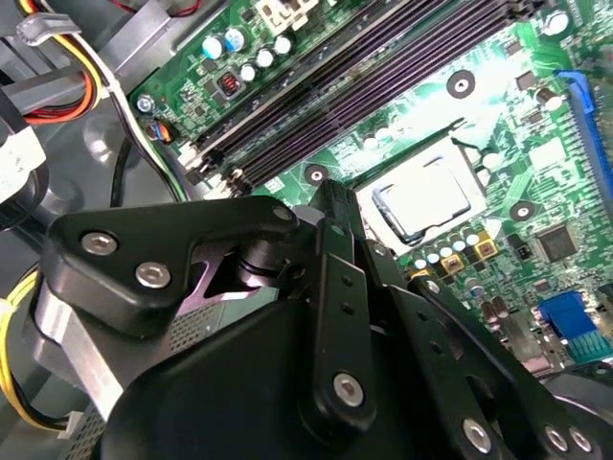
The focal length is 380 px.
Which is nearer in depth, the spot at pixel (534, 365) or the spot at pixel (50, 110)? The spot at pixel (50, 110)
I'd like the distance from the camera to the spot at pixel (39, 165). No need to be exact. Roughly 0.12m
whether the spot at pixel (173, 34) is farther from the viewer than the spot at pixel (324, 212)
(yes/no) Yes
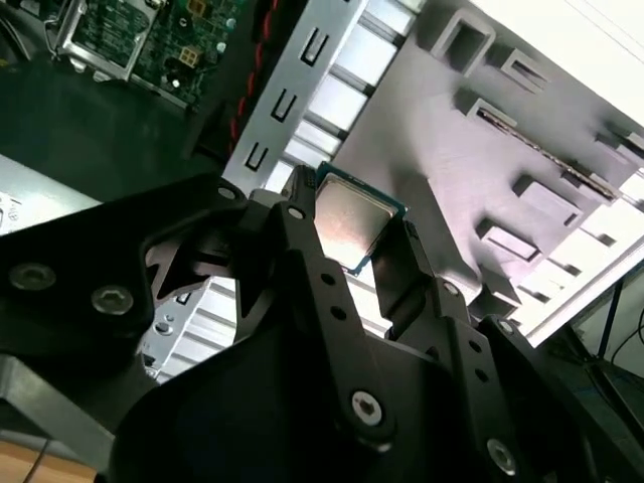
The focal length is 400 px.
Which is nearer in depth, the spot at pixel (121, 403) or the spot at pixel (342, 49)? The spot at pixel (121, 403)
I'd like the distance from the camera to the spot at pixel (259, 198). No need to be exact. Roughly 0.12m
whether the spot at pixel (471, 218) is farther from the viewer than the spot at pixel (145, 52)
(yes/no) Yes
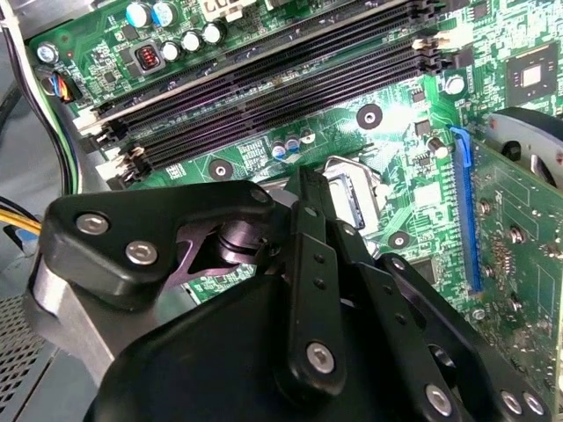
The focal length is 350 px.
Which is nearer in depth, the spot at pixel (40, 350) or the spot at pixel (464, 197)? The spot at pixel (40, 350)
I'd like the distance from the camera to the spot at pixel (422, 240). No need to be exact. Roughly 0.20m
whether the spot at pixel (128, 285) is farther from the viewer than the spot at pixel (440, 351)
(yes/no) No
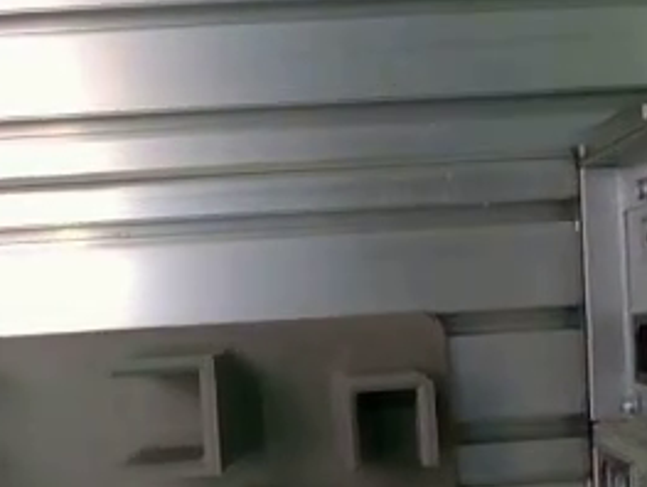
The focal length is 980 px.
I'd like the distance from the camera to the spot at pixel (448, 350). No need to be exact. Roughly 0.35m
whether the spot at pixel (370, 116) is farther from the viewer than the spot at pixel (621, 129)
(yes/no) Yes
